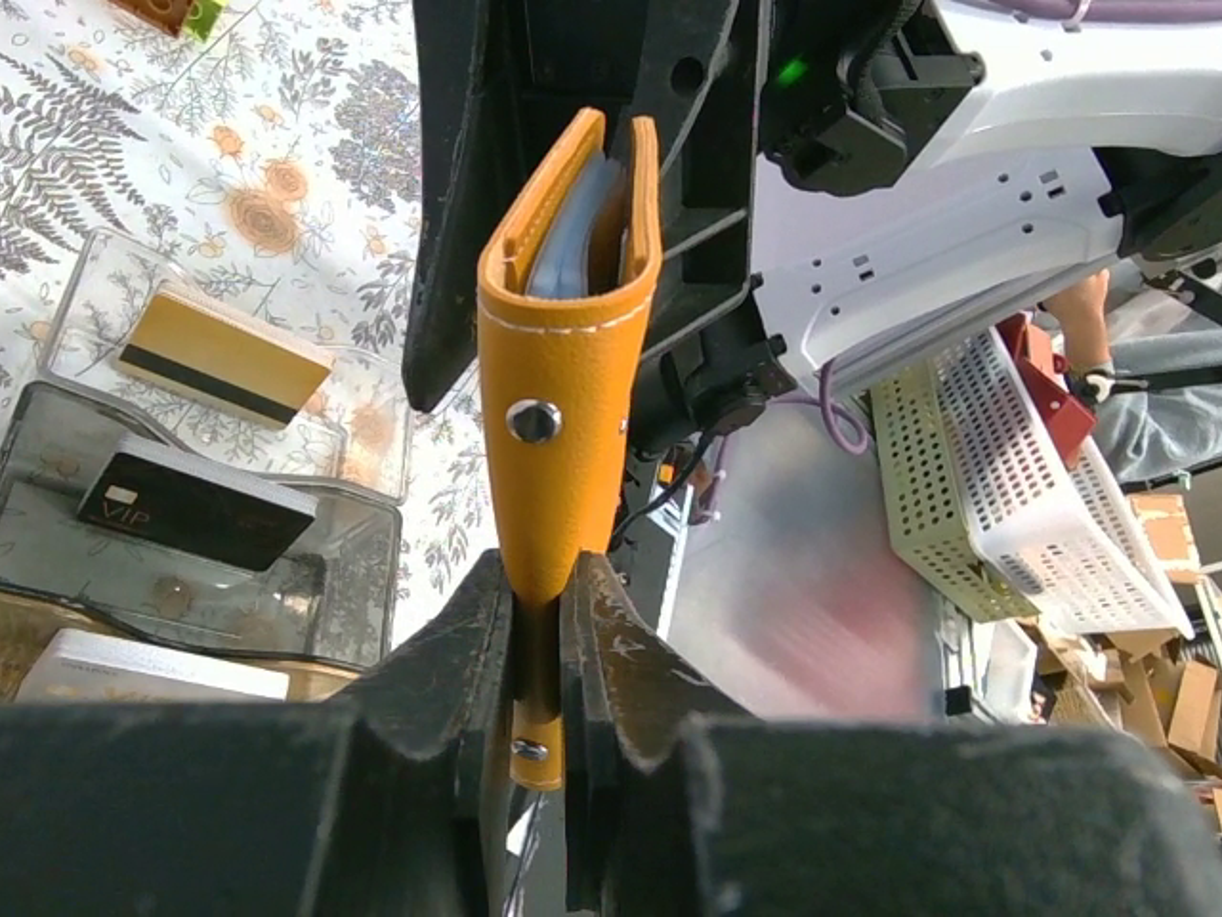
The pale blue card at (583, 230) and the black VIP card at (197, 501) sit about 0.287 metres from each other.
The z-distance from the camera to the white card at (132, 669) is 0.291 metres.
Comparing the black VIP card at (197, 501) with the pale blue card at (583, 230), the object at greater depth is the black VIP card.
